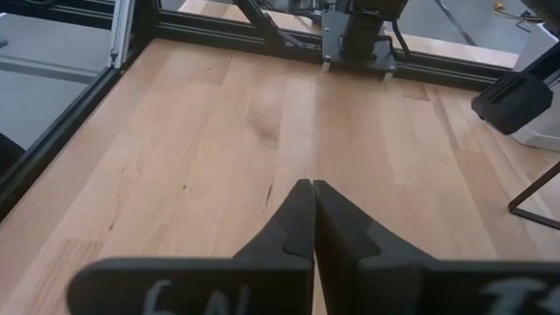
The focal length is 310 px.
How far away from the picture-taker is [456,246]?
323mm

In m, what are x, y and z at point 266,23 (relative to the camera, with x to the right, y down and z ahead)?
(-0.022, -0.219, 0.507)

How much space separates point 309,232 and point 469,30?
3569 millimetres

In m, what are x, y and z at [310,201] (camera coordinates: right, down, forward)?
(0.009, 0.012, 0.089)

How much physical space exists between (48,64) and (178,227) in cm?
184.7

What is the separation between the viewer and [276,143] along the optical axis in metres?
0.392

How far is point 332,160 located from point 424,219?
121 mm

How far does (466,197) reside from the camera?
1.221ft

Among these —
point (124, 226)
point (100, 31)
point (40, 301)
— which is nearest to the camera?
point (40, 301)

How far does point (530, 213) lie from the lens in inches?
14.41

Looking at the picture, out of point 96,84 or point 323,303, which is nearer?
point 323,303

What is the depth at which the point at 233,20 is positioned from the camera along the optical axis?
21.97 inches

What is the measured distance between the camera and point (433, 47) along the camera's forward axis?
64.2 cm

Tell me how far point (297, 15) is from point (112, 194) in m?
0.536

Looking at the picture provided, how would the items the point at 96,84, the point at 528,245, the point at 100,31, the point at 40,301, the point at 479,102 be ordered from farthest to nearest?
the point at 100,31
the point at 96,84
the point at 528,245
the point at 40,301
the point at 479,102

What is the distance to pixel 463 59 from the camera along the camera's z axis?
58.4cm

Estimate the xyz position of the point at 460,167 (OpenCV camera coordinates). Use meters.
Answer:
(0.235, 0.012, 0.409)

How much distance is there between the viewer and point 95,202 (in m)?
0.300

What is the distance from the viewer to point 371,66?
514 millimetres

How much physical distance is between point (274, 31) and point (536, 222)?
44.5 cm

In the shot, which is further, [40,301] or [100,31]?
[100,31]

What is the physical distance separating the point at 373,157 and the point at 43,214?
35.8 cm

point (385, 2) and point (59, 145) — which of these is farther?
point (385, 2)
